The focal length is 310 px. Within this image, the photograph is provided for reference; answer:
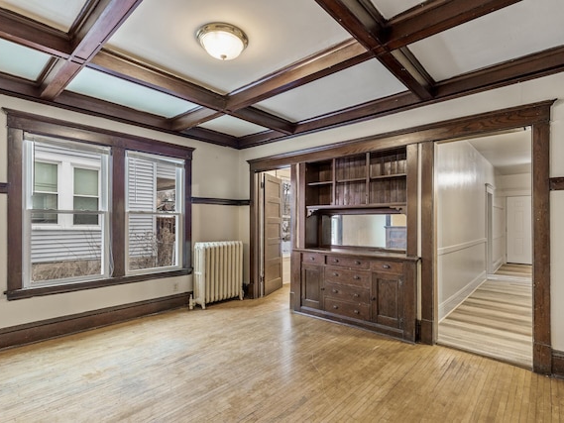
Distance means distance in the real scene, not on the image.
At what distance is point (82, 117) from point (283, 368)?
363 cm

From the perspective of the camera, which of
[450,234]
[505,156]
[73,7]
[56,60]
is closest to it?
[73,7]

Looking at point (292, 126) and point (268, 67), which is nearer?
point (268, 67)

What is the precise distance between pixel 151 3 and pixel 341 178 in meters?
2.98

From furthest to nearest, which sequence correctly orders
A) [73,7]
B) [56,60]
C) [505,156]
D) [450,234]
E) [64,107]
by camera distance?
1. [505,156]
2. [450,234]
3. [64,107]
4. [56,60]
5. [73,7]

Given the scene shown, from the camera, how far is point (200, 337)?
3489mm

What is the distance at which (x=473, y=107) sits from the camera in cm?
307

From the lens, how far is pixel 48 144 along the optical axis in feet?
11.7

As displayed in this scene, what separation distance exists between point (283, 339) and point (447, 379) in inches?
63.6

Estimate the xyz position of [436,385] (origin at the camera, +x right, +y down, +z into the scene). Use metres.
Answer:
(1.25, 1.40, 2.48)

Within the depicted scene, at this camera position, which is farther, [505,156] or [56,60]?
[505,156]

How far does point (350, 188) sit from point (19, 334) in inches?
164

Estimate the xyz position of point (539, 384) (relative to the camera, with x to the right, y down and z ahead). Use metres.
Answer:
(2.09, 1.40, 2.48)

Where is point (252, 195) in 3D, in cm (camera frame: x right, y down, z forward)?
(-51, -27, 532)

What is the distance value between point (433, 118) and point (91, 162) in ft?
13.5

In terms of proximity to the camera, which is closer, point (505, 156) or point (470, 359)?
point (470, 359)

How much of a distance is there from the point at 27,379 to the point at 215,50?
309cm

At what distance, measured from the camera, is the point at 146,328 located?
149 inches

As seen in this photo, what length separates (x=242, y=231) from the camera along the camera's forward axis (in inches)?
216

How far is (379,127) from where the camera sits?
378 centimetres

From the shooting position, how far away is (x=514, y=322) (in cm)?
394

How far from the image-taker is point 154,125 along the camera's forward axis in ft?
14.2

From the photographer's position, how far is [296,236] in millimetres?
4568
